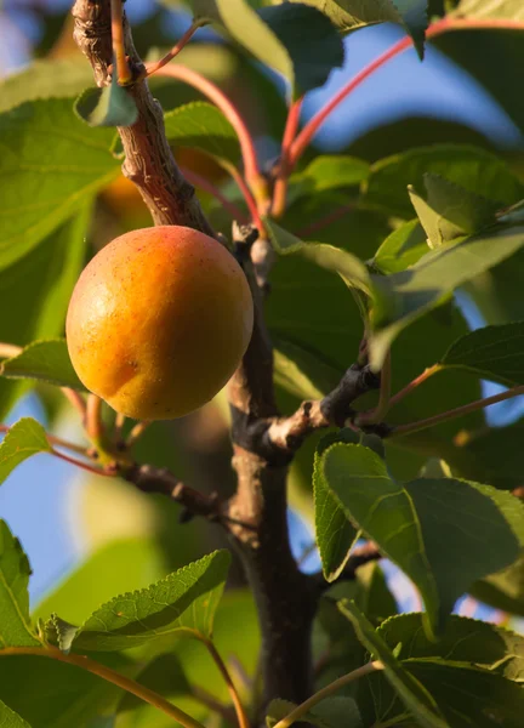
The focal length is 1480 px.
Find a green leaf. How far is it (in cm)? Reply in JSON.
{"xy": [159, 608], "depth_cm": 35.8}
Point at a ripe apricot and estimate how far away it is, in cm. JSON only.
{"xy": [158, 320], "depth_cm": 32.7}
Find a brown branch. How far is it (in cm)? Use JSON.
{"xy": [323, 410], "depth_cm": 36.4}
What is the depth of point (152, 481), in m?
0.430
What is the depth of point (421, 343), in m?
0.461
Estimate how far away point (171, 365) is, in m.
0.329
